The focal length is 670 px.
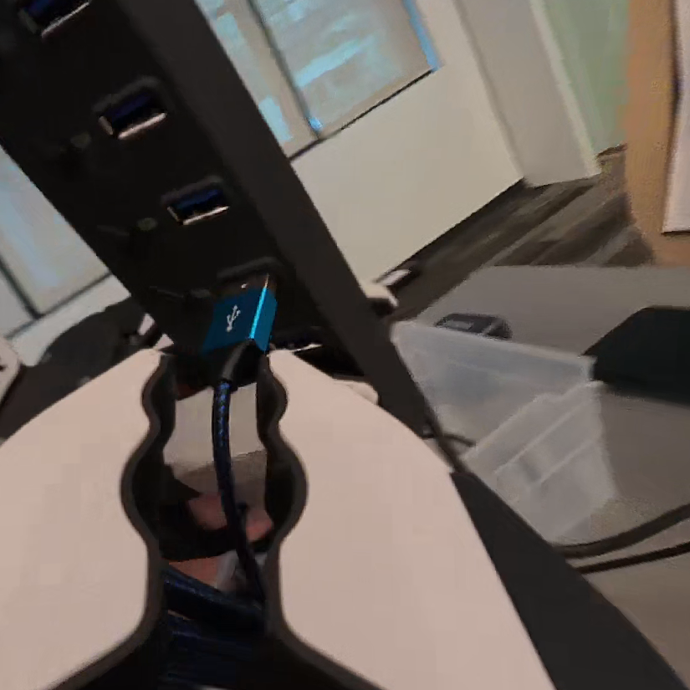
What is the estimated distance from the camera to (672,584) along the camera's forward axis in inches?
15.43

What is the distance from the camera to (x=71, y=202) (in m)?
0.144

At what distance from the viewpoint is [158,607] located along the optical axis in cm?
7.0

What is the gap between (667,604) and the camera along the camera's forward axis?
1.254ft

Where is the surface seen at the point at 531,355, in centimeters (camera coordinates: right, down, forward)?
(11.3, 1.1, 46.3)

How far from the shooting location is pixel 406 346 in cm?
61.1

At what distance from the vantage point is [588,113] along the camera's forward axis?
12.016 feet

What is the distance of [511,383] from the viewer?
499 millimetres

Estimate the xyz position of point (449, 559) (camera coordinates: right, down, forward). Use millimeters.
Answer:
(12, 27, 83)

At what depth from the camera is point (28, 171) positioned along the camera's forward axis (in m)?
0.138

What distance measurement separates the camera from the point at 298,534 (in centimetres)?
8.3
